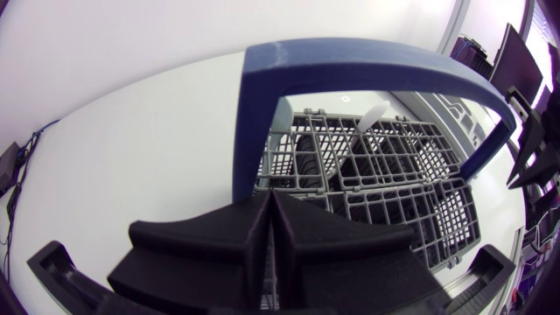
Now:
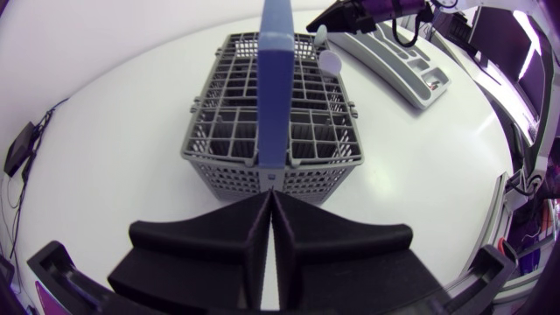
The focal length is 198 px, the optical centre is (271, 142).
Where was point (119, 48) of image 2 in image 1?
[124, 65]
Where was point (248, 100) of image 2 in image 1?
hidden
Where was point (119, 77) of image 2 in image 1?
[123, 107]
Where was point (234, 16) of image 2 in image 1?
[272, 40]
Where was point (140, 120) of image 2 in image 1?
[161, 194]
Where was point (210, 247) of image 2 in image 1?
on the gripper
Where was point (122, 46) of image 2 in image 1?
[127, 63]
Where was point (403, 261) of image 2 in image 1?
on the gripper
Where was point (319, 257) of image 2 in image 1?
on the gripper
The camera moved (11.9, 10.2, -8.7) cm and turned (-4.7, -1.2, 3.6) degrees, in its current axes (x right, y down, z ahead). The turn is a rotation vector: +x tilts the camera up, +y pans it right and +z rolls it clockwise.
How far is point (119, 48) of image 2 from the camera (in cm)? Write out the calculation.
Match in image 1: (124, 65)
Lens distortion: too large to triangulate
Depth ≈ 42.2 cm
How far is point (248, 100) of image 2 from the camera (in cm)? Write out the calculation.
Match in image 1: hidden, so can't triangulate
Depth ≈ 19.4 cm
